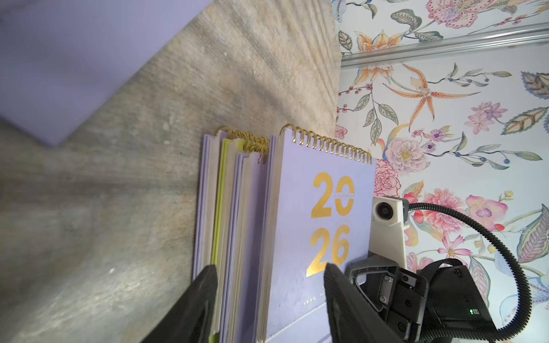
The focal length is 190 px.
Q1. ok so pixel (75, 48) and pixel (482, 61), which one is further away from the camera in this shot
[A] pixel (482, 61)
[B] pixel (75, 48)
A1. A

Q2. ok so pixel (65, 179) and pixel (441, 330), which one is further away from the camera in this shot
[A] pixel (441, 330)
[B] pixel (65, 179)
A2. A

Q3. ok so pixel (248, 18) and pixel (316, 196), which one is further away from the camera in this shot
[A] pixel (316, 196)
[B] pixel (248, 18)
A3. B

